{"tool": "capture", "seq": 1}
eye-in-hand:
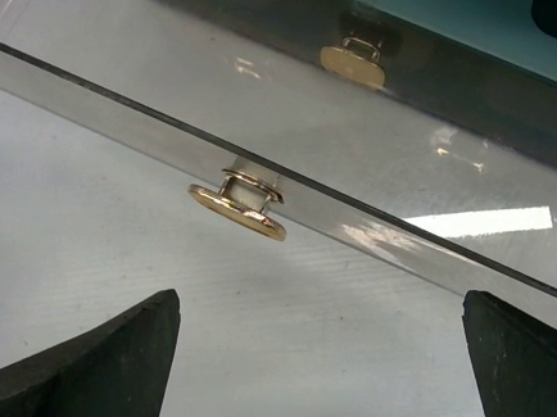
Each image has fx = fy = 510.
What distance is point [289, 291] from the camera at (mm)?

299

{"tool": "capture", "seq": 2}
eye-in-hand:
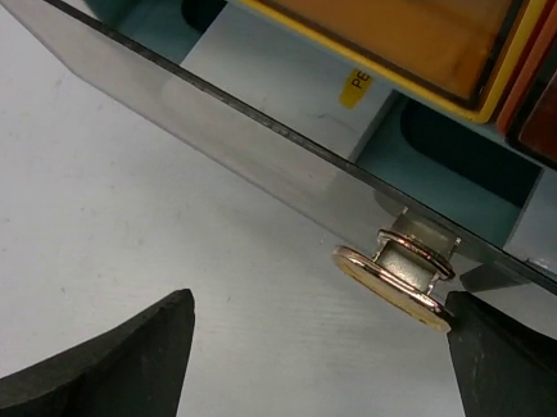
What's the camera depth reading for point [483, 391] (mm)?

111

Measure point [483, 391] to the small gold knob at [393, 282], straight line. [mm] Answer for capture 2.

35

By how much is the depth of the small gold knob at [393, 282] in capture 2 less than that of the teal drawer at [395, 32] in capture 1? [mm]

125

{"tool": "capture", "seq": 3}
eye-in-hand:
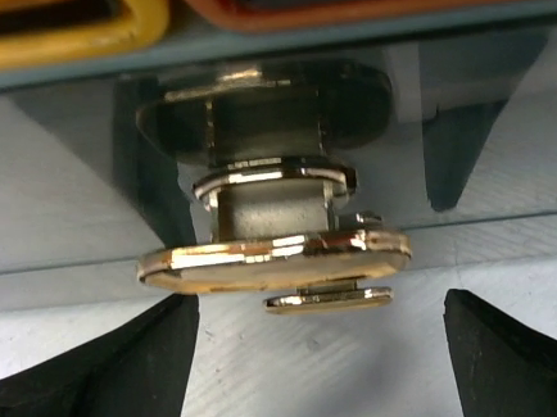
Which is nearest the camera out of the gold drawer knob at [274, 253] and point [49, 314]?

gold drawer knob at [274, 253]

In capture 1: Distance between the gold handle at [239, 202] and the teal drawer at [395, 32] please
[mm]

134

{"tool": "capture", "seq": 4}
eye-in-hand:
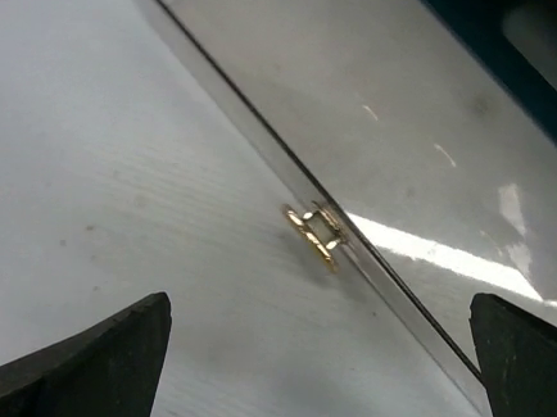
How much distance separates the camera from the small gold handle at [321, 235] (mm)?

227

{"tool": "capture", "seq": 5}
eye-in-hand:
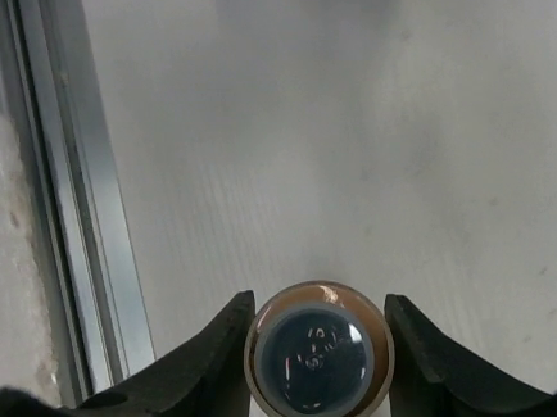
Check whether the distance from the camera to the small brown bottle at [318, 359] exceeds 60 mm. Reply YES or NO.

YES

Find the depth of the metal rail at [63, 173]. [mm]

249

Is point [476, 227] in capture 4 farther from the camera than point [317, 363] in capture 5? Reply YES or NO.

YES

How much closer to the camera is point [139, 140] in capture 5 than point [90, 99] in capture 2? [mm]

76

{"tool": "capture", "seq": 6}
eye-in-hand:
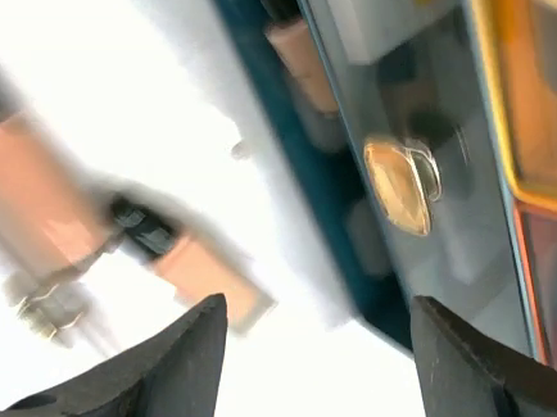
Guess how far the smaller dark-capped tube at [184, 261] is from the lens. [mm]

295

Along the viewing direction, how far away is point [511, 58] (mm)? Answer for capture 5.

224

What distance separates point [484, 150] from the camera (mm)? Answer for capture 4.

272

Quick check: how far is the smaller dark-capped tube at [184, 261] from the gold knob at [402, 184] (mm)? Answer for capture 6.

147

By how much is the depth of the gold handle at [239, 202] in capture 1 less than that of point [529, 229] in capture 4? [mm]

71

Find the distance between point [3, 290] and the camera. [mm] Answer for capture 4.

267

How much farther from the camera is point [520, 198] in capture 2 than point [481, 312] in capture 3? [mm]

60

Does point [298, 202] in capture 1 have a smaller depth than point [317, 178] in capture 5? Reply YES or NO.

YES

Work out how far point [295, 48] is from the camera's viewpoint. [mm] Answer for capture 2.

190

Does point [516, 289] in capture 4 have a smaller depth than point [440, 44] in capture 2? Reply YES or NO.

NO

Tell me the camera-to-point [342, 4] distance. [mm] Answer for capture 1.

259

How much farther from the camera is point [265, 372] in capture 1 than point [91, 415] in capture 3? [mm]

202

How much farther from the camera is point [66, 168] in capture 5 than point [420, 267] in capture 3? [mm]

62

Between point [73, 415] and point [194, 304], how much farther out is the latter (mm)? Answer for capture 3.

72

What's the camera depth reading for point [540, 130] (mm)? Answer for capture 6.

144

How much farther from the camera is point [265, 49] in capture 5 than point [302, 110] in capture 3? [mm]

169

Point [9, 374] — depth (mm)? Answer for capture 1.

92

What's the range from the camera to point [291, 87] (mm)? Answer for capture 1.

333

